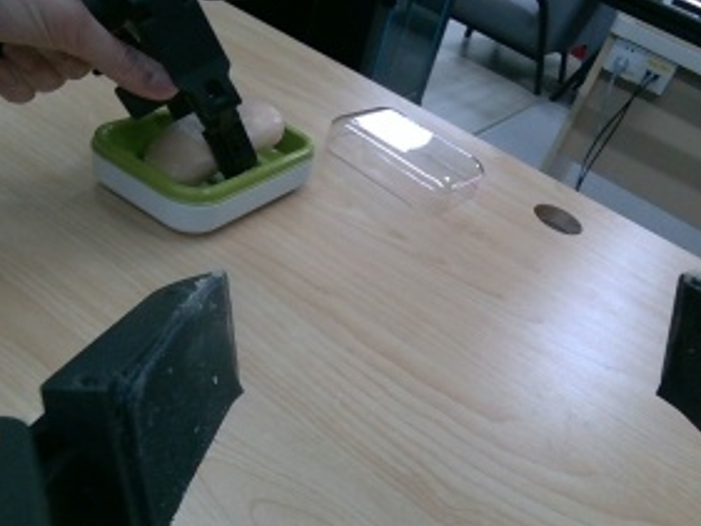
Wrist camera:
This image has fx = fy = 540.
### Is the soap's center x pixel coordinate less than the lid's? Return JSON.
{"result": "yes"}

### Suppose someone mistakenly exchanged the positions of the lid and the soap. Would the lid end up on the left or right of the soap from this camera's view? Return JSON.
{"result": "left"}

